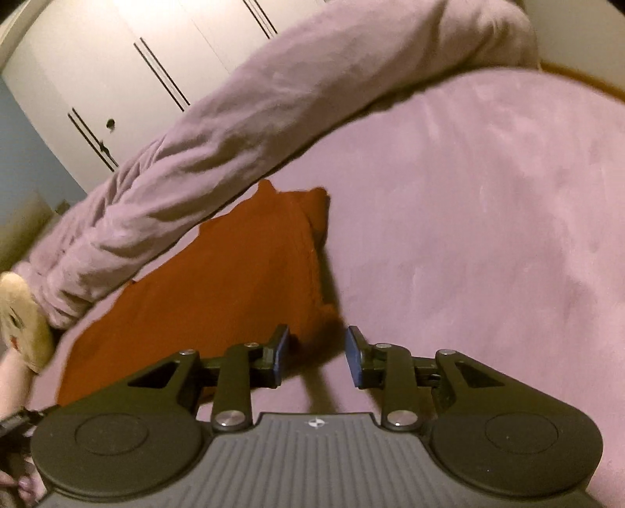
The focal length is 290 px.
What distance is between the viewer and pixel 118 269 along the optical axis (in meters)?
0.464

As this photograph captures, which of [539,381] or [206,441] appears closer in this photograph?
[206,441]

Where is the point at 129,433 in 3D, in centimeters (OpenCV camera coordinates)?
(-3.9, 3.5, 4.4)

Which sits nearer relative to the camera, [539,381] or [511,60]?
[539,381]

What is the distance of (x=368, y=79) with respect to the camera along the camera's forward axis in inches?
13.77

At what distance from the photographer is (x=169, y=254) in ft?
1.418

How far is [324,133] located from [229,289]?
0.294m

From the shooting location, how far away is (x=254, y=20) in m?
1.415

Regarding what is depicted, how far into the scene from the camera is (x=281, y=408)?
6.30 inches

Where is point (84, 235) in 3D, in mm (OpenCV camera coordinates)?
(-523, -65, 502)

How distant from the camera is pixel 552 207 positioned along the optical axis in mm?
141

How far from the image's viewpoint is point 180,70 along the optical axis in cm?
154.5

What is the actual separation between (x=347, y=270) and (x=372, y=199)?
0.080m

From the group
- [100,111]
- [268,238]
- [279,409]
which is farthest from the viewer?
[100,111]

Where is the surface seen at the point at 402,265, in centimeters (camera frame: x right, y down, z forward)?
(5.6, 0.1, 18.6)

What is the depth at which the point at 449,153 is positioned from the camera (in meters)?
0.241

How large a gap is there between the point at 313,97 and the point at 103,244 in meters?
0.464

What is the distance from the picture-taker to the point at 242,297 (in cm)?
19.4

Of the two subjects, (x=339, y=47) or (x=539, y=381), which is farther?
(x=339, y=47)

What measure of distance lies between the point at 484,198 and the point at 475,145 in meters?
0.082

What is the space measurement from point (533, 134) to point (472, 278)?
0.177 m

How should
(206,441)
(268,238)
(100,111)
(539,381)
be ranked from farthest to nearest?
(100,111) > (268,238) > (539,381) > (206,441)

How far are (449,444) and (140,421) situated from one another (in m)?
0.065
